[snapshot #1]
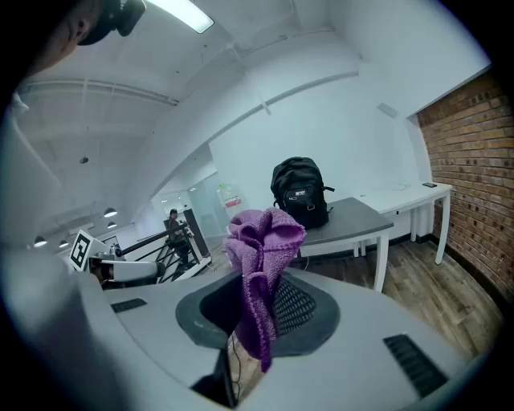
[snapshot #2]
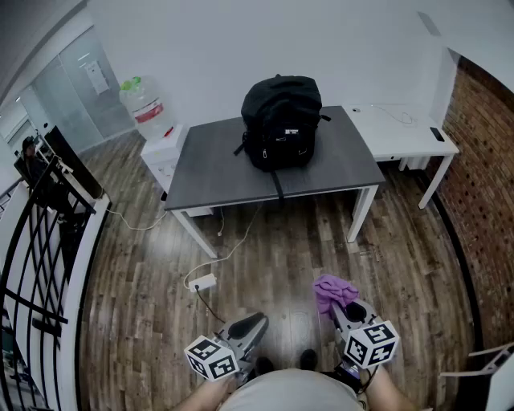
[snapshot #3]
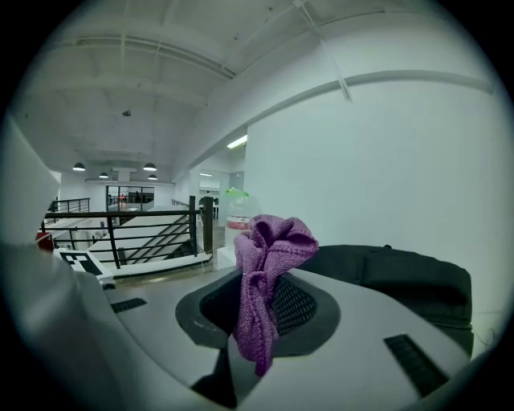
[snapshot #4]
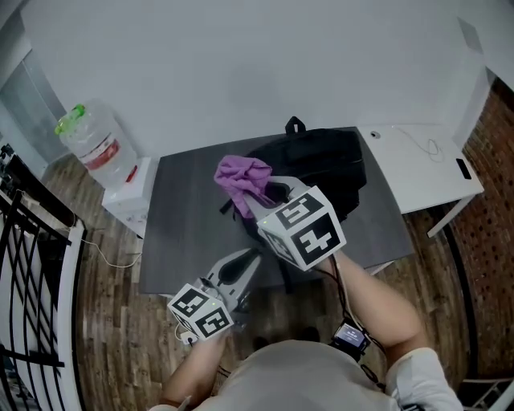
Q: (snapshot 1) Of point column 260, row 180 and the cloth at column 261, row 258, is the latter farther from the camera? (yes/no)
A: no
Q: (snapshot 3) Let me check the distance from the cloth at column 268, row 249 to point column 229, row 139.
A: 1.83m
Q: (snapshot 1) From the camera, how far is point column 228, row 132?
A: 1.54m
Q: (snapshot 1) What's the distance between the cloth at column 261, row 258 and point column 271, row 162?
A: 1.45m
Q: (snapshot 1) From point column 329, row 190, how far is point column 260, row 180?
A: 0.90m
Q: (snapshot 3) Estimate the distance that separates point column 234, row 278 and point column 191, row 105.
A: 3.45m
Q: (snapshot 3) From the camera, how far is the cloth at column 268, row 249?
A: 0.10m
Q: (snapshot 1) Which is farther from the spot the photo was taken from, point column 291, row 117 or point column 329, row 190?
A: point column 291, row 117
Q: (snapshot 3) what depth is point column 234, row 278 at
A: 0.08m
